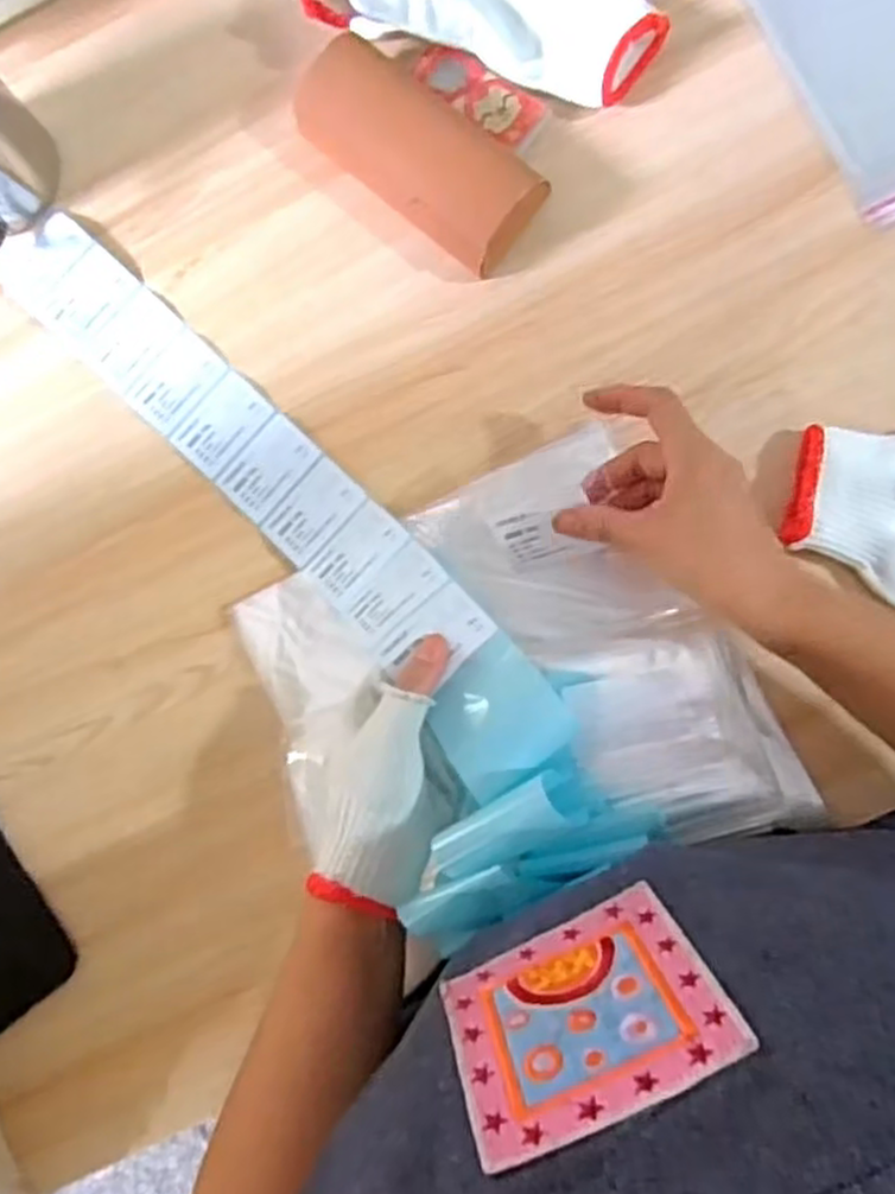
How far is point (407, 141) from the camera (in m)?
0.506
